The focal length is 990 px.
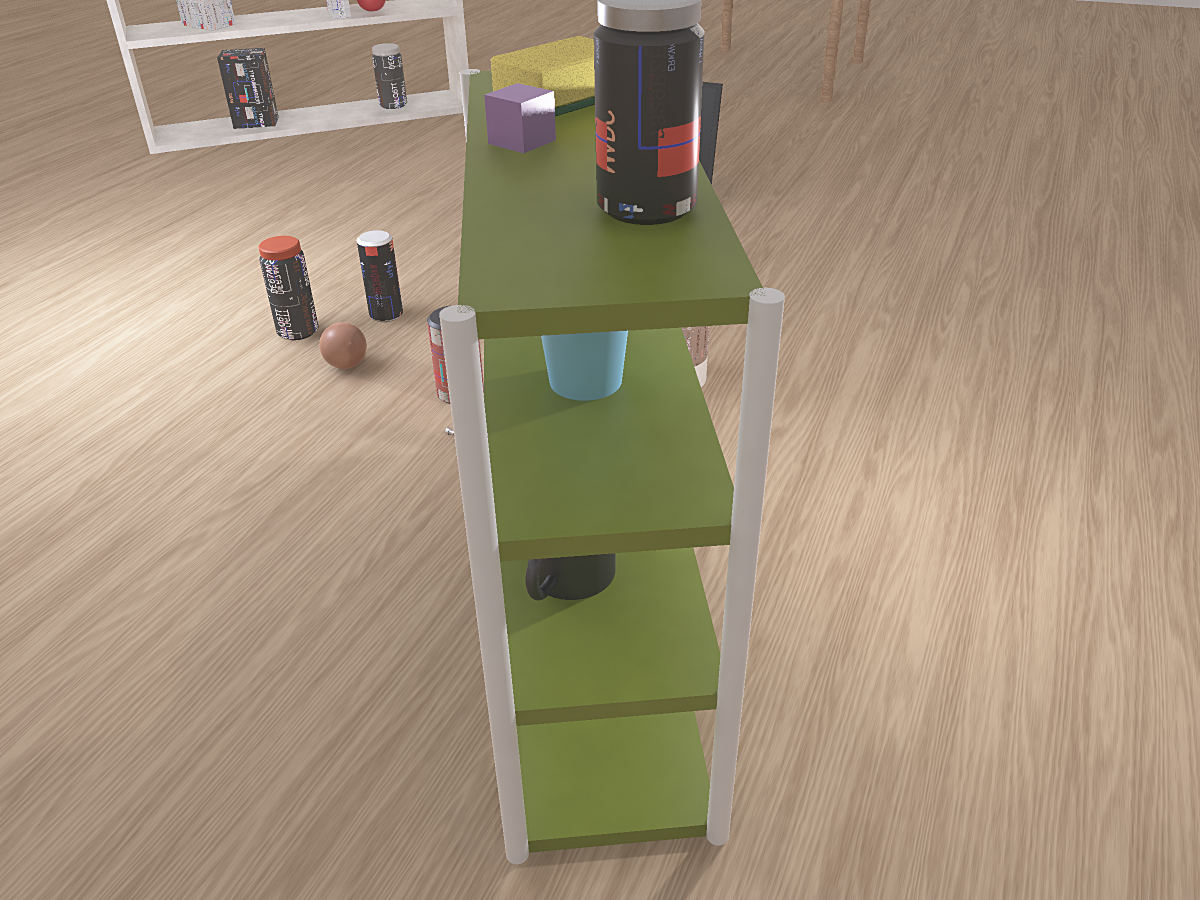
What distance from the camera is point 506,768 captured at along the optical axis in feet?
2.393

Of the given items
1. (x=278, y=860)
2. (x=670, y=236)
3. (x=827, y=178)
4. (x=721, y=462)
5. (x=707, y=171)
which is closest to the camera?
(x=670, y=236)

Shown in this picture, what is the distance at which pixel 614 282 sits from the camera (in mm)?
547

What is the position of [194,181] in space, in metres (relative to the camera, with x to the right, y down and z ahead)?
(-0.846, -0.560, 2.067)

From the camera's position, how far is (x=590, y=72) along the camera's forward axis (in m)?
0.793

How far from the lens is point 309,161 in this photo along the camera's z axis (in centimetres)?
215.5

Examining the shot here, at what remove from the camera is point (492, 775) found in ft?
2.858

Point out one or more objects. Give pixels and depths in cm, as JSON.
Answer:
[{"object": "ball", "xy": [343, 345], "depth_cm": 139.6}]

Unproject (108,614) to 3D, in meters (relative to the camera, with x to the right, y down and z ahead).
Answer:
(-0.516, 0.173, 1.040)

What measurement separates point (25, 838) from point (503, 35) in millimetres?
2739

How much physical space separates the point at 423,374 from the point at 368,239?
9.24 inches

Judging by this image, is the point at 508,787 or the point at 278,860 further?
the point at 278,860

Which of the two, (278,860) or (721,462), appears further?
(278,860)

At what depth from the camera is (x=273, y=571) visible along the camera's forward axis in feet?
3.576

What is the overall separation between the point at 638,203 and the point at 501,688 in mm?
335

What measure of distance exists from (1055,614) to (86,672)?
38.44 inches

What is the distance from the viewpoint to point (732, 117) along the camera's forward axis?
2.358m

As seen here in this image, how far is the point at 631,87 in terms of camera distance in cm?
55.8
